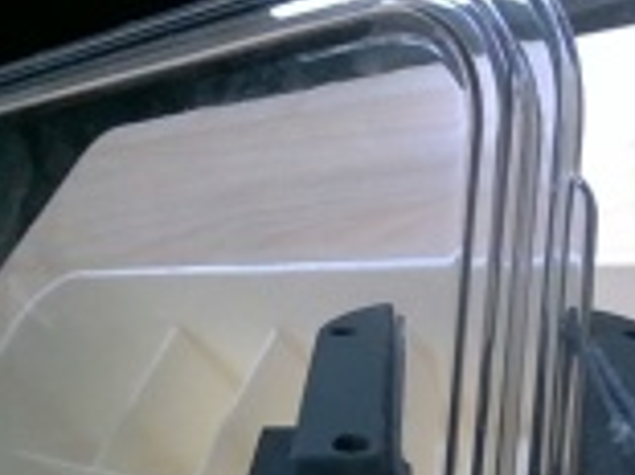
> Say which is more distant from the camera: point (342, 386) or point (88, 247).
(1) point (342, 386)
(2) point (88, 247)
2
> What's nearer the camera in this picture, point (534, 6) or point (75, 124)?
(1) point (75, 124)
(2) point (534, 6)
2
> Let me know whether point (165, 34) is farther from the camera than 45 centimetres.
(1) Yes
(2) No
2
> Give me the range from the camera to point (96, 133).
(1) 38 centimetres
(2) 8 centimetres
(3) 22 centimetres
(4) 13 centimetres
3
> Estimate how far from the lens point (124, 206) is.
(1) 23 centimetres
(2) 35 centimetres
1
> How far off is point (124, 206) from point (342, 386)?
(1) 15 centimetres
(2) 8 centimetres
1
